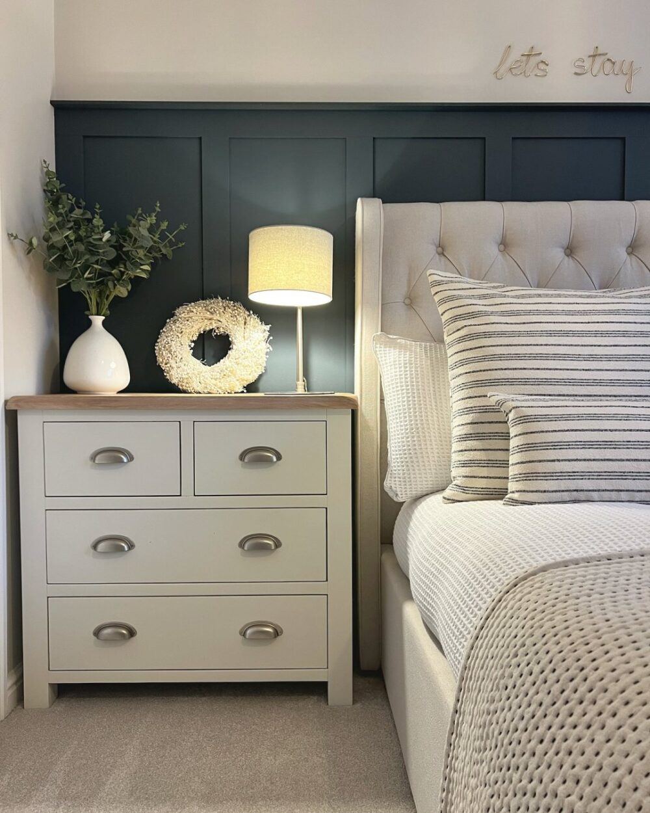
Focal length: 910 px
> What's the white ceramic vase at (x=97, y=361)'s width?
159 millimeters.
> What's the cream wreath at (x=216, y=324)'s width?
294 millimeters.
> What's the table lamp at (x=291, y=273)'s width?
200 millimeters.
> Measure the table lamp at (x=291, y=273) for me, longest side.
408 millimeters.
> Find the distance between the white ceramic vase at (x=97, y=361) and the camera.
2263 millimeters.
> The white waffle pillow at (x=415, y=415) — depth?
2006 millimeters.
